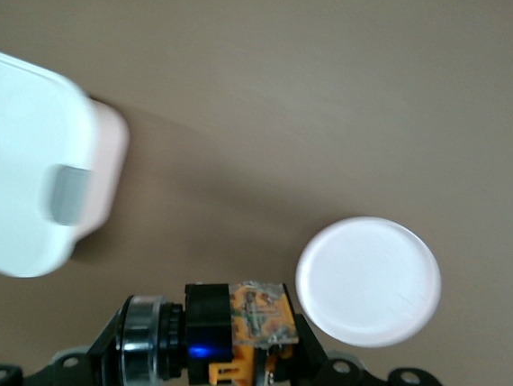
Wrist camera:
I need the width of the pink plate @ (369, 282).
7.6 inches
